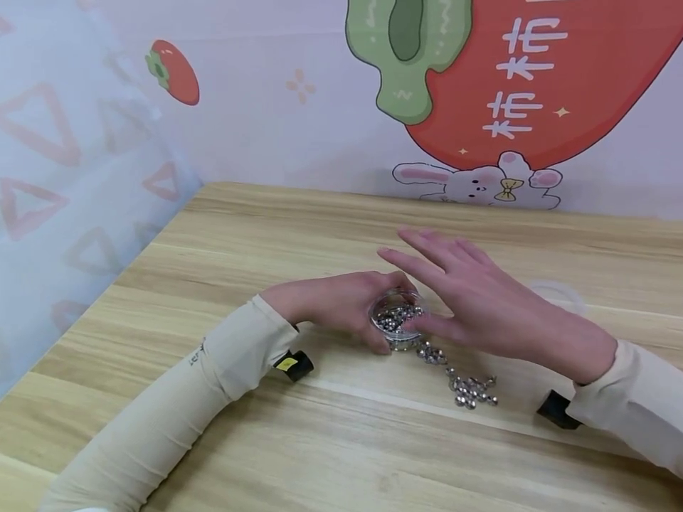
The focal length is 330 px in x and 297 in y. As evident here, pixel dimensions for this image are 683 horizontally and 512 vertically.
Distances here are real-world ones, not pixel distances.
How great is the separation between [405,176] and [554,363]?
0.35m

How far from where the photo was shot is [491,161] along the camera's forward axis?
1.453 feet

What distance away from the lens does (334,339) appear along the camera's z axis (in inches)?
15.57

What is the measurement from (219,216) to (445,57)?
41.3 centimetres

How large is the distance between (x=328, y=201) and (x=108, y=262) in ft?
1.14

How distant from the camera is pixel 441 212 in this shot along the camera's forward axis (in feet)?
1.71

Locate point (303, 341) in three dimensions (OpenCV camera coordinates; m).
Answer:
(-0.044, 0.112, 0.395)

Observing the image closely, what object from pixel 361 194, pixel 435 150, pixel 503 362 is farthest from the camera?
pixel 361 194

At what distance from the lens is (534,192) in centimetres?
46.8

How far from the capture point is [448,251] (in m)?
0.30

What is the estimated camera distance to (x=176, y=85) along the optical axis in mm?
498

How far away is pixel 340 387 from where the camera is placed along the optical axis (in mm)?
355

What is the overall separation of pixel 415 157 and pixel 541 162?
16.8 centimetres

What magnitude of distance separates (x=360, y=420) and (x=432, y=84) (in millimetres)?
421

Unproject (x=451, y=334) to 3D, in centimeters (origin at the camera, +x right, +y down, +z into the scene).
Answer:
(9.5, 7.5, 28.2)

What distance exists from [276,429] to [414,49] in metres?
0.47

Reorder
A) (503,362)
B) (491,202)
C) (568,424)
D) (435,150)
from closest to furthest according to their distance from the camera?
(568,424), (503,362), (435,150), (491,202)

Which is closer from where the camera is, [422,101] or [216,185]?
[422,101]

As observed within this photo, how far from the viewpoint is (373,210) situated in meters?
0.54

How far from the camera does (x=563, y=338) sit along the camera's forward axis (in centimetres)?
23.7

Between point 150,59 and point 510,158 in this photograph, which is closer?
point 510,158

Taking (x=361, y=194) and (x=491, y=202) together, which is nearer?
(x=491, y=202)

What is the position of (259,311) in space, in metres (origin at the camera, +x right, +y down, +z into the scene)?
(-0.074, 0.056, 0.307)
